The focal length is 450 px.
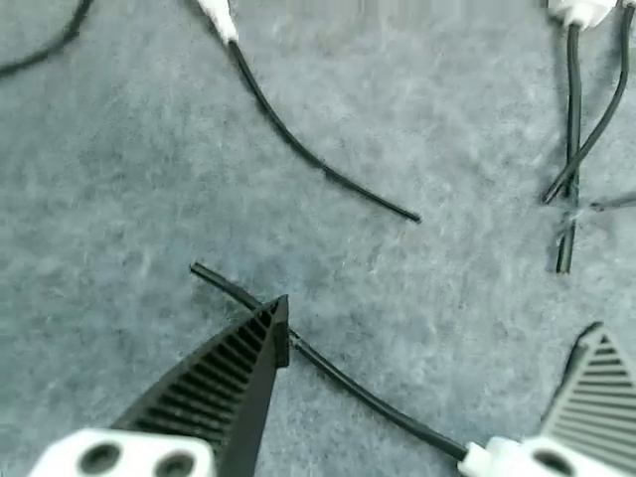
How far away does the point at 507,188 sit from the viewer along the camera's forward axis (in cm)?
19.1

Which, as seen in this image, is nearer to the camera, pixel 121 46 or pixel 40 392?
pixel 40 392

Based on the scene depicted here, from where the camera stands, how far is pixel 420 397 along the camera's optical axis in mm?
173

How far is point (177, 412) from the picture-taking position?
0.276 feet

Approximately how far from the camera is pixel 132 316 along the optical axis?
0.177 meters

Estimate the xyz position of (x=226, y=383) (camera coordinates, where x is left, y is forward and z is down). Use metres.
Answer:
(0.019, 0.095, 0.030)

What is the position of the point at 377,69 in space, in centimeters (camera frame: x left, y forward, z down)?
(-2.7, 20.3, -7.7)

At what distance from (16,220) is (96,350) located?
65mm

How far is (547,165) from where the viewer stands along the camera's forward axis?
194 mm

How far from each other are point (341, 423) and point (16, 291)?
0.138 meters

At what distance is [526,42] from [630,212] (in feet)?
0.291

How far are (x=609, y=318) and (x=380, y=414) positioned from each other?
0.100m

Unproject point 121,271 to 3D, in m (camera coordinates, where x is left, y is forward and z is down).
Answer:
(0.078, 0.180, 0.013)

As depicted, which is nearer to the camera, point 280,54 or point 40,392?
point 40,392

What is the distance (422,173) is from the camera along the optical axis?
0.192 m

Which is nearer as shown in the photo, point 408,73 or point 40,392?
point 40,392

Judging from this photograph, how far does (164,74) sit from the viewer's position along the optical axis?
200 millimetres

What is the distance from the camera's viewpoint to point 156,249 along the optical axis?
0.598 ft

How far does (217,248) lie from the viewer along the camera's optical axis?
0.183 m

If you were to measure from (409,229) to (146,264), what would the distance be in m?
0.109

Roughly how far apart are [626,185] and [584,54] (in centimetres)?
6.4
